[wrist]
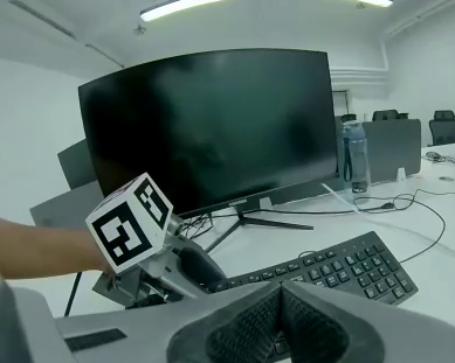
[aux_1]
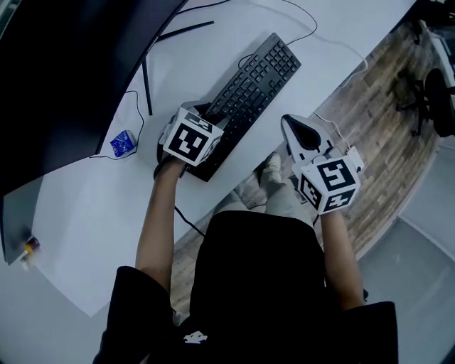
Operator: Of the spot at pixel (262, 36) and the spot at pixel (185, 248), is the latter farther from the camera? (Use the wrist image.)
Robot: no
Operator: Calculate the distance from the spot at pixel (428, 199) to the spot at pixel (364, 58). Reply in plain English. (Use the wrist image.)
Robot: Straight line: 399.4 cm.
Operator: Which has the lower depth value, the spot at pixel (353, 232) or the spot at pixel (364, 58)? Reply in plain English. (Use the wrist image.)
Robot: It's the spot at pixel (353, 232).
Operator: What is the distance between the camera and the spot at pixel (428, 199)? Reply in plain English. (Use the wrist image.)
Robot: Somewhere near 31.2 cm.
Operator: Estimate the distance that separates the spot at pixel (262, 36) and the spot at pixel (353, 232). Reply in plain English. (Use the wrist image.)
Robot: That's roughly 377.7 cm.
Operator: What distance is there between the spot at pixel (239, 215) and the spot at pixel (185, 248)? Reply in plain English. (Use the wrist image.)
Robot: That's roughly 29.7 cm.
